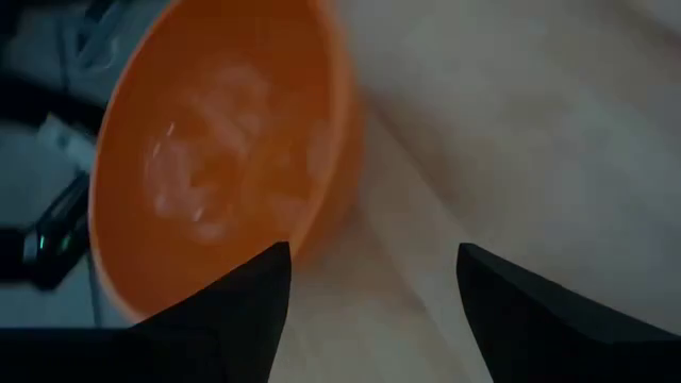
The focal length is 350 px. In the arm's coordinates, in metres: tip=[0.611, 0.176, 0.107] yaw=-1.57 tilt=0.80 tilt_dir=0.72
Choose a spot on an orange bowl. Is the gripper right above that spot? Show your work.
Orange bowl: at (214, 160)
Going straight down, the gripper lands at: (466, 257)
Gap right in the image ≈ -0.151 m
Gap up in the image ≈ 0.068 m
Image right, in the arm's axes = (cos(yaw), sin(yaw)) = (cos(-1.57), sin(-1.57)) = (0.001, -1.000)
Image up, in the arm's axes = (-sin(yaw), cos(yaw)) = (1.000, 0.001)
Move = gap right × image right + gap up × image up = -0.151 × (0.001, -1.000) + 0.068 × (1.000, 0.001) = (0.068, 0.151) m
Target = tip + move = (0.611, 0.176) + (0.068, 0.151) = (0.679, 0.327) m
Distance to move = √(0.068² + 0.151²) = 0.166 m
Lined up (within 0.02 m)? 0.166 ≥ 0.02, so no
